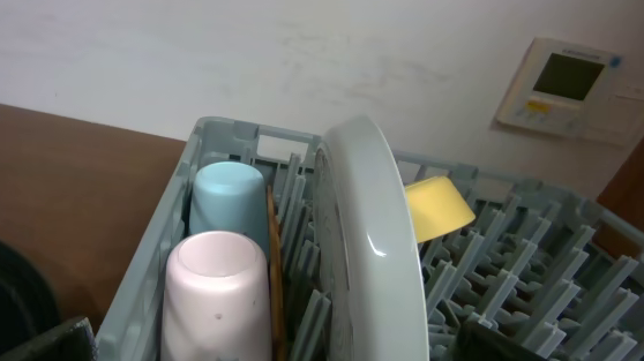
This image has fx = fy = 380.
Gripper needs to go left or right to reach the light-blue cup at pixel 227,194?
Left.
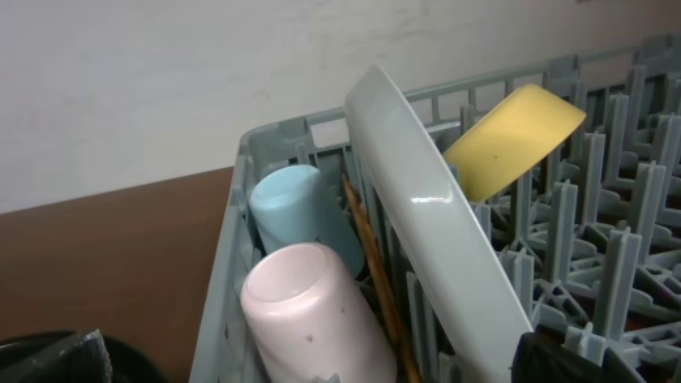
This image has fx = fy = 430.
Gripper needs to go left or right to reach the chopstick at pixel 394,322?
Right.
